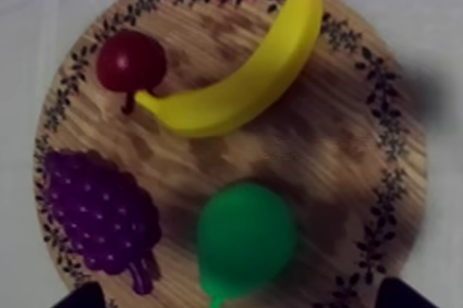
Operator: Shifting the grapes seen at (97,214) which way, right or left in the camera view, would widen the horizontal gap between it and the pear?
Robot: left
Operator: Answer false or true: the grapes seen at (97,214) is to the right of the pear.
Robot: false
